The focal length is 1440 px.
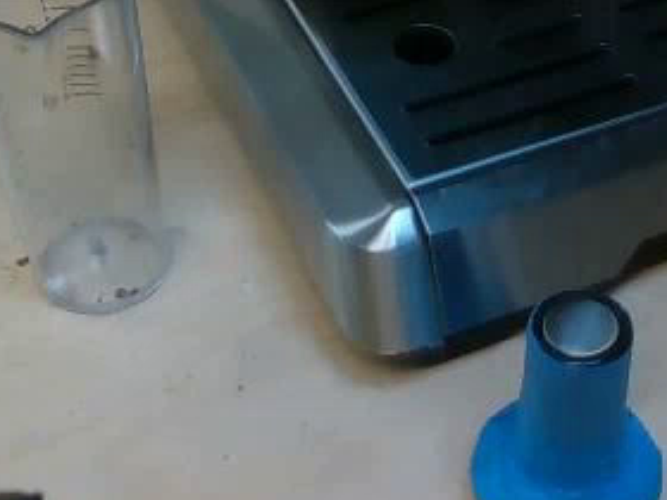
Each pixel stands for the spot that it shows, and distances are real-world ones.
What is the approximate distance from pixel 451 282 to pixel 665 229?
69 mm

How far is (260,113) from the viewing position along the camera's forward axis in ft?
1.389

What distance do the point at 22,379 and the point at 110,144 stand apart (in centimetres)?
7.7

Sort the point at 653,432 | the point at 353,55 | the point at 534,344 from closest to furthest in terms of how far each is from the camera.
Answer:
the point at 534,344 → the point at 653,432 → the point at 353,55

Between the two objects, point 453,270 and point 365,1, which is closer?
point 453,270

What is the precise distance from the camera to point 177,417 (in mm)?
411

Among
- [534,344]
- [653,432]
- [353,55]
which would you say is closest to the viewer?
[534,344]

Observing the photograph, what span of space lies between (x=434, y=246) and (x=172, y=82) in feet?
0.538

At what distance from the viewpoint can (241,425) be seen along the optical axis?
16.04 inches

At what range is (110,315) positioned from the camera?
43.8cm

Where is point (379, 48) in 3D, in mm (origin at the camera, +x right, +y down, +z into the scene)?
(14, -60, 430)

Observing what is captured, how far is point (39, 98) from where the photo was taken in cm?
37.0

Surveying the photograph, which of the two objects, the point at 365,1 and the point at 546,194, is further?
the point at 365,1

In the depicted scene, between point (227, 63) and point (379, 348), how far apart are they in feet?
0.345

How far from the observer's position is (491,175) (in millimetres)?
392

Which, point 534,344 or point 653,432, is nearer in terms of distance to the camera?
point 534,344

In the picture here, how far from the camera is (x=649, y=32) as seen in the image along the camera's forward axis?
0.431 m

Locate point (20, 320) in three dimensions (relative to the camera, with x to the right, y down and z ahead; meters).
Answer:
(-0.093, 0.021, 0.439)

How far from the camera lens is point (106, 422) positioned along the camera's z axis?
1.347ft

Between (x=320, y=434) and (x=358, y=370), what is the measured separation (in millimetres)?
25

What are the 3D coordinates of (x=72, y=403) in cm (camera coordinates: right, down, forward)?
(-7.4, 4.4, 41.6)

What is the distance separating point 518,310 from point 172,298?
107 mm

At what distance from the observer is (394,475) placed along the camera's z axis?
39.3cm
